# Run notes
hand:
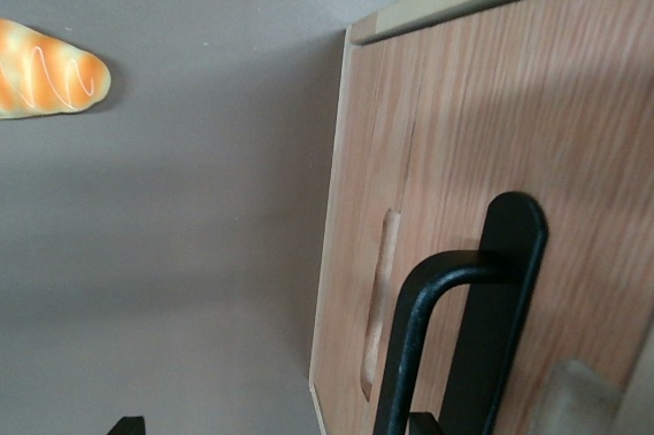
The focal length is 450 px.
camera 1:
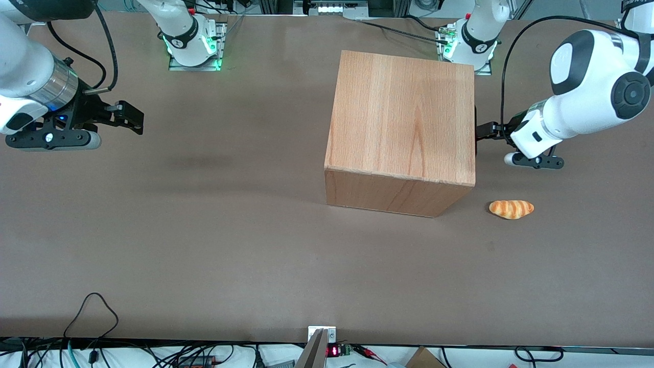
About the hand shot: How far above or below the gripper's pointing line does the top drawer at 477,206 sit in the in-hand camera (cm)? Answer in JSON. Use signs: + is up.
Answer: {"up_cm": 7.0}
